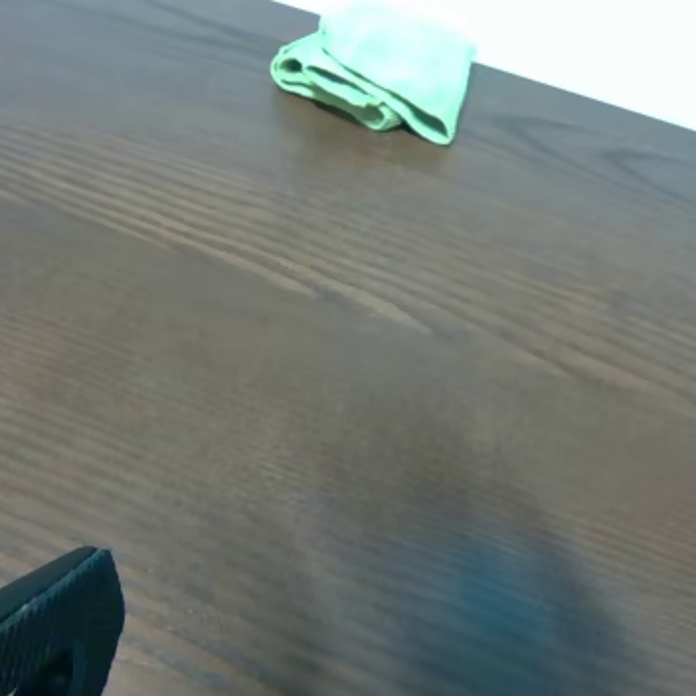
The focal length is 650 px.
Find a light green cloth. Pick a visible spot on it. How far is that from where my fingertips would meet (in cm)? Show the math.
Where the fingertips would meet: pixel (403, 584), depth ~ 9.5 cm
Light green cloth: pixel (380, 66), depth ~ 43.7 cm
Ahead = object depth - fingertip depth = 43.7 - 9.5 = 34.2 cm
Right of the fingertips ~ -1.9 cm
Down from the fingertips ~ -23.3 cm
Straight-line distance = sqrt(ahead**2 + right**2 + down**2) = sqrt(34.2**2 + (-1.9)**2 + (-23.3)**2) = 41.4 cm
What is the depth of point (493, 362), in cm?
31.8
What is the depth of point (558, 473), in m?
0.280
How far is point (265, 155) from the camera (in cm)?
40.3
